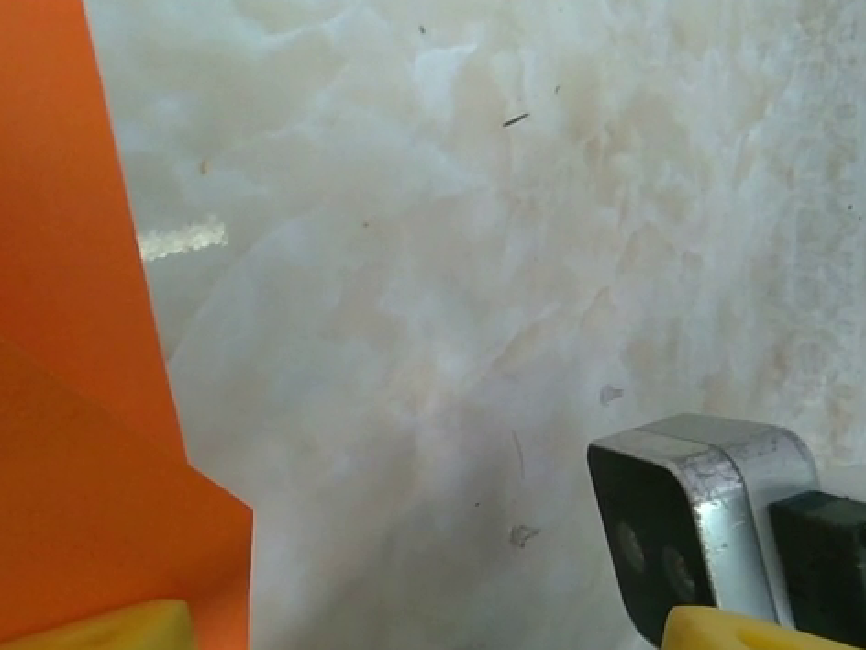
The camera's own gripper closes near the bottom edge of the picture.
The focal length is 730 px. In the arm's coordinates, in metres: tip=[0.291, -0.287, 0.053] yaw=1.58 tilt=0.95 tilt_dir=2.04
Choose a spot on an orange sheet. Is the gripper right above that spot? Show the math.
Orange sheet: at (19, 515)
Spot straight below the gripper: (248, 573)
Error right in the image: about -0.038 m
Error up in the image: about 0.019 m
Image right, in the arm's axes = (cos(yaw), sin(yaw)) = (cos(1.58), sin(1.58)) = (-0.009, 1.000)
Image up, in the arm's axes = (-sin(yaw), cos(yaw)) = (-1.000, -0.009)
Move = error right * image right + error up * image up = -0.038 * (-0.009, 1.000) + 0.019 * (-1.000, -0.009) = (-0.019, -0.038) m
New position = tip + move = (0.291, -0.287) + (-0.019, -0.038) = (0.272, -0.325) m
Length of the move = sqrt((-0.019)^2 + (-0.038)^2) = 0.042 m
Lined up (within 0.02 m)? 0.042 >= 0.02, so no
